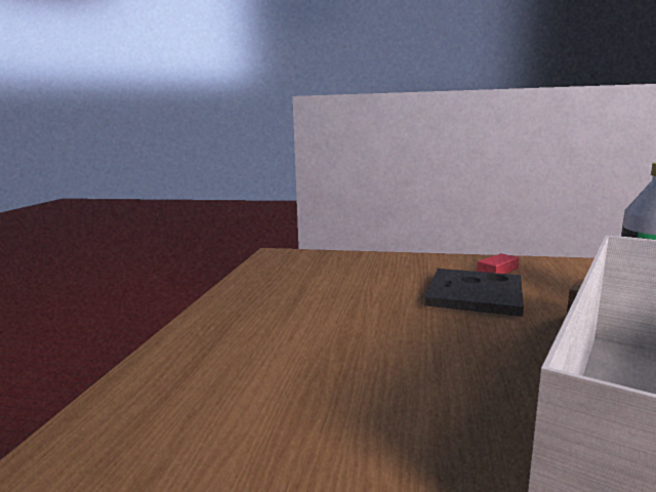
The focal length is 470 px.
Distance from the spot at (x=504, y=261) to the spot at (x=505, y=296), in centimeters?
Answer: about 12.9 cm
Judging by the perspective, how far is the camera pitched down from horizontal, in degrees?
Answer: about 15°
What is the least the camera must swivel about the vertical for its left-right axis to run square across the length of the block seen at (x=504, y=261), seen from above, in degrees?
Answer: about 51°
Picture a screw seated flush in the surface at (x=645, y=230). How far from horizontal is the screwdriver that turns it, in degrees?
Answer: about 0°
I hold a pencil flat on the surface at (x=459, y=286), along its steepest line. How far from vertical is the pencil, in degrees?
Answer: about 87°
